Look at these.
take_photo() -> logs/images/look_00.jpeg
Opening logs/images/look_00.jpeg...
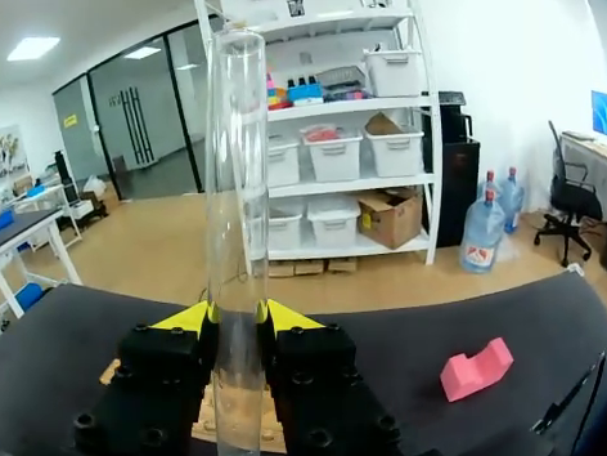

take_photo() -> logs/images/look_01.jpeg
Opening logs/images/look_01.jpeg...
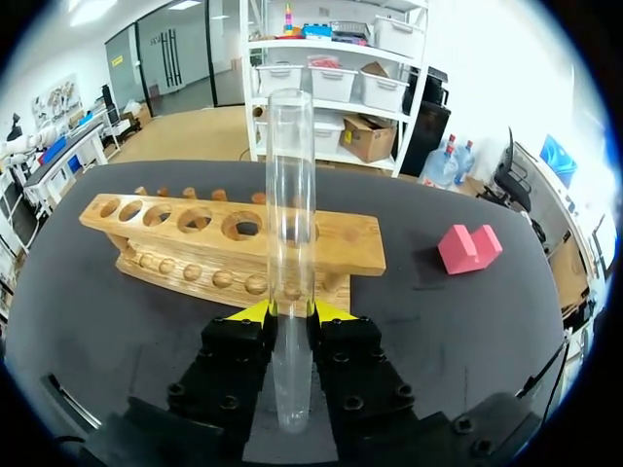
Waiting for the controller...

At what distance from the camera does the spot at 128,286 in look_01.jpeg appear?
about 0.15 m
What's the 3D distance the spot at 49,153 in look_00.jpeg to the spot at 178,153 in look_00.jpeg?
about 2.62 m
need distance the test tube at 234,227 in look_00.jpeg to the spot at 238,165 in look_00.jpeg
about 0.02 m
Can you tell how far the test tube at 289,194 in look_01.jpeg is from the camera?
about 0.09 m
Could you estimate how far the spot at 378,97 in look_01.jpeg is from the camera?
about 1.04 m
